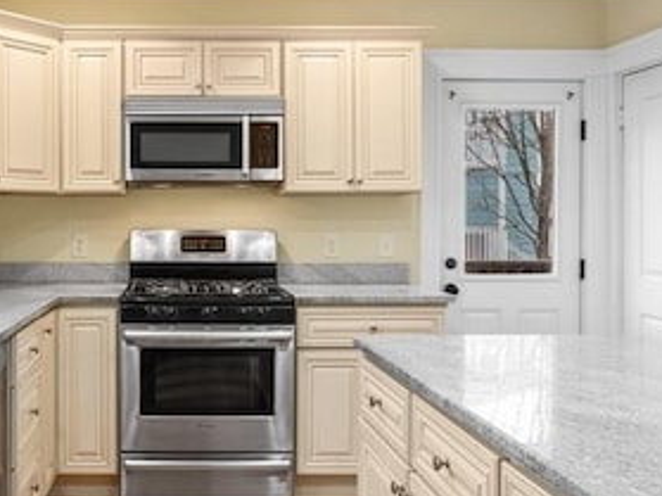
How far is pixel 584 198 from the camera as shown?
4.11m

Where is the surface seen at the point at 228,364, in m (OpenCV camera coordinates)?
(-0.47, 0.51, 3.12)

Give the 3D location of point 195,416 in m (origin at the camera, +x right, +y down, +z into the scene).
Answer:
(-0.61, 0.74, 3.09)

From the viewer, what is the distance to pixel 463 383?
1634 millimetres

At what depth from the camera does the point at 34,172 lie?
3.16m

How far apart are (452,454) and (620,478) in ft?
1.65

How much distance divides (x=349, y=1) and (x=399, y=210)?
115cm

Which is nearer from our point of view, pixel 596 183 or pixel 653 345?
pixel 653 345

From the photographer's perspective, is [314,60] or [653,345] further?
[314,60]

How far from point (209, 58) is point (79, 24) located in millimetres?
746

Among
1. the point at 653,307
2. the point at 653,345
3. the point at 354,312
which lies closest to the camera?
the point at 653,345

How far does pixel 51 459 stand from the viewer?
2.92 metres

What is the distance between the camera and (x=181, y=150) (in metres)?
3.33

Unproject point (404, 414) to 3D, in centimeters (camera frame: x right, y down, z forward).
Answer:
(16, 40, 182)

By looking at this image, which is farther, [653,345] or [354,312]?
[354,312]

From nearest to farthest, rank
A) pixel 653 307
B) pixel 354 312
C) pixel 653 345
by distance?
pixel 653 345 < pixel 354 312 < pixel 653 307

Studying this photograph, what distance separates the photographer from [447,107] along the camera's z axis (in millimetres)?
3993

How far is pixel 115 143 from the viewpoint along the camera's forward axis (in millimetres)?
3322

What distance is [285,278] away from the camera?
379cm

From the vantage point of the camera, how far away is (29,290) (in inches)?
126

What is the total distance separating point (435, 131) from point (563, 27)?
2.96 feet

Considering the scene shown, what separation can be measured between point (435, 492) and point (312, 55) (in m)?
2.39

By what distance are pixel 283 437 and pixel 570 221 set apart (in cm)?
200
